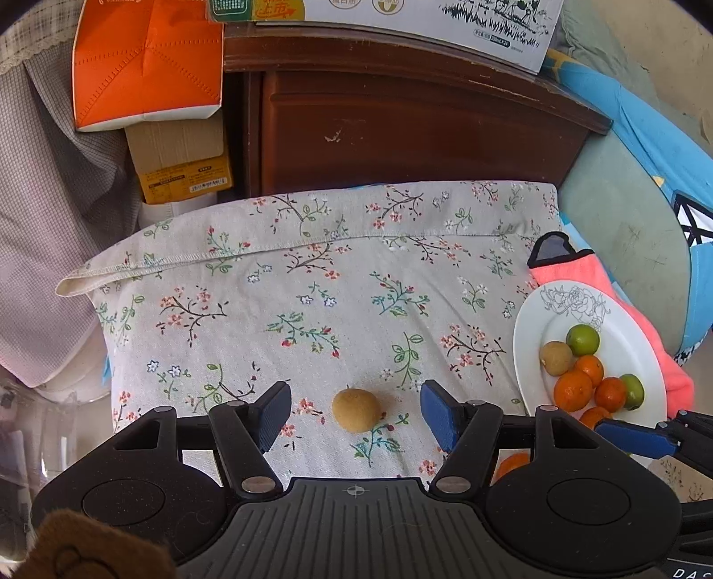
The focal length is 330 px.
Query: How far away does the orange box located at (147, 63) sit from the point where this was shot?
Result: 21cm
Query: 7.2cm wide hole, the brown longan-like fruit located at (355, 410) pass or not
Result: Yep
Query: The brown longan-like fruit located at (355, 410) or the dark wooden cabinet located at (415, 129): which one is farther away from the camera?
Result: The dark wooden cabinet
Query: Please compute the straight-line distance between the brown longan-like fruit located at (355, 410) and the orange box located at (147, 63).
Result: 36cm
